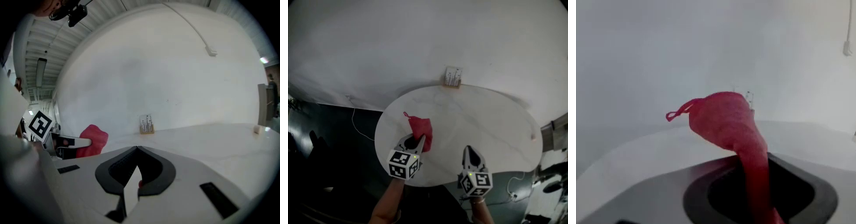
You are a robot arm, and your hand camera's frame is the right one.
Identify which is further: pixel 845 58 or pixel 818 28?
pixel 845 58

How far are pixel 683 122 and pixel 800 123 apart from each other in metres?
0.601

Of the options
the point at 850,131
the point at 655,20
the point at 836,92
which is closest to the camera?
the point at 655,20

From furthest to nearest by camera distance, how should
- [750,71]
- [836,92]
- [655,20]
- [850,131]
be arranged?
[850,131] → [836,92] → [750,71] → [655,20]

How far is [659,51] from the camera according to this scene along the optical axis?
1.182 ft

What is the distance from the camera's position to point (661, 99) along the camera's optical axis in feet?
1.373

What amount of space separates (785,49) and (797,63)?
0.329 ft

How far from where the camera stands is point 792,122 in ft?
1.831

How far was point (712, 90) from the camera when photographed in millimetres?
435

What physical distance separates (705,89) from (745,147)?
36.4cm

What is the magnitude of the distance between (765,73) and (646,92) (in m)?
0.447

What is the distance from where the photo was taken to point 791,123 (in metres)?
0.550

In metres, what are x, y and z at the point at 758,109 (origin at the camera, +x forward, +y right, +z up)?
(0.492, 0.182, 0.008)

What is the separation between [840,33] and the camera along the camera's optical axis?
37.2 cm

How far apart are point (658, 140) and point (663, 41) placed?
12.33 inches

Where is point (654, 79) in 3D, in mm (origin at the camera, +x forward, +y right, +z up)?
(391, -207, 103)

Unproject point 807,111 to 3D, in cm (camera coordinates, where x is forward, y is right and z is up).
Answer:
(54.9, 52.4, -0.7)

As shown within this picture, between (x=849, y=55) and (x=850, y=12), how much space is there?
35.7 cm

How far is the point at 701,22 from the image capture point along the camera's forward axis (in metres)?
0.341

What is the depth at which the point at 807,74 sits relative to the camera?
460mm

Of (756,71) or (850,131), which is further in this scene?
(850,131)

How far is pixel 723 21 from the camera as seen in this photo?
0.346 metres

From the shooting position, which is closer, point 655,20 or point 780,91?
point 655,20
